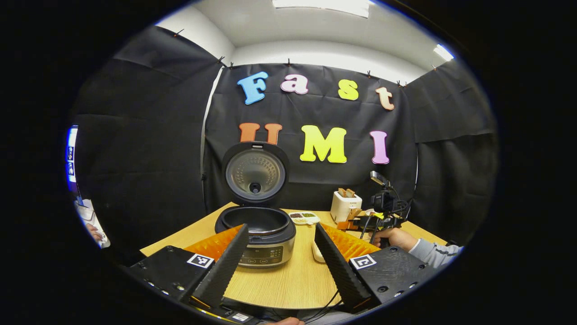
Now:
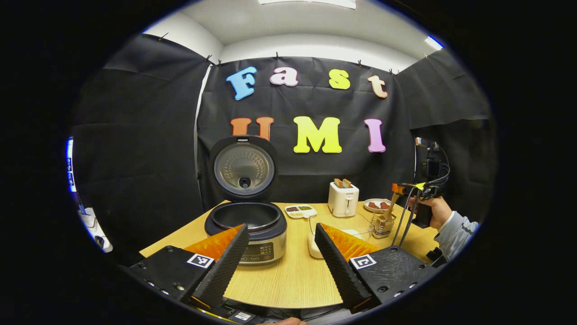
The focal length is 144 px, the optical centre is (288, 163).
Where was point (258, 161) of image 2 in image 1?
[270, 168]
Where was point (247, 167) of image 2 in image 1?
[259, 172]
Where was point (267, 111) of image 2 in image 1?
[275, 118]
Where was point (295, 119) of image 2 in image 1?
[302, 127]
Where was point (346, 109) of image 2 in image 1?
[353, 120]
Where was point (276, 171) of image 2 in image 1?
[287, 178]
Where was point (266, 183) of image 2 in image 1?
[275, 190]
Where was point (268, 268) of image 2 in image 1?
[274, 271]
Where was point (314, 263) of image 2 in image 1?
[318, 267]
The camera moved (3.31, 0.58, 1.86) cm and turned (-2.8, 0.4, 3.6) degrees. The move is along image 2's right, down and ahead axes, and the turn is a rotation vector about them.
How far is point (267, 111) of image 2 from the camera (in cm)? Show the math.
In image 1: (275, 118)
Lens distortion: too large to triangulate
Estimated depth ≈ 100.3 cm
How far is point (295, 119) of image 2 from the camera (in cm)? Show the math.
In image 1: (302, 127)
Lens distortion: too large to triangulate
Estimated depth ≈ 100.2 cm
